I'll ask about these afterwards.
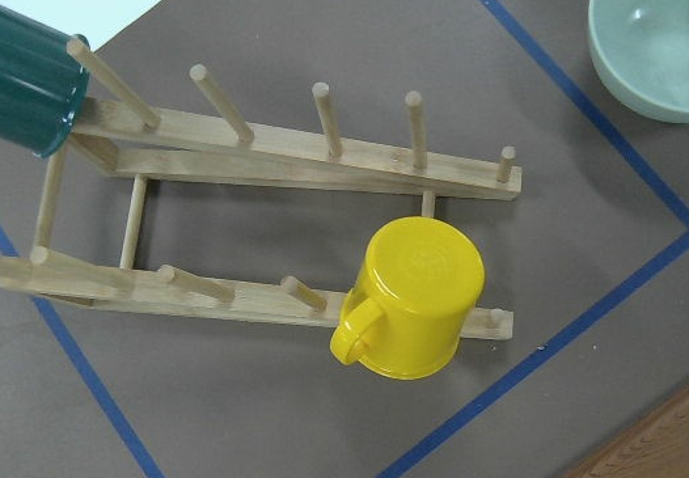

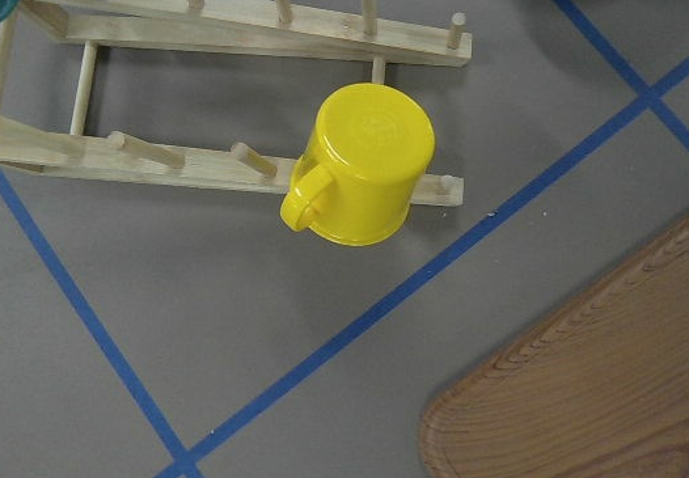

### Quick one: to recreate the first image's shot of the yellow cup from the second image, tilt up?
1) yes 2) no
1

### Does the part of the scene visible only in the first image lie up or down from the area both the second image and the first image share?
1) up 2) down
1

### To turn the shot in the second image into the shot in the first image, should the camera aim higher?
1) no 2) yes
2

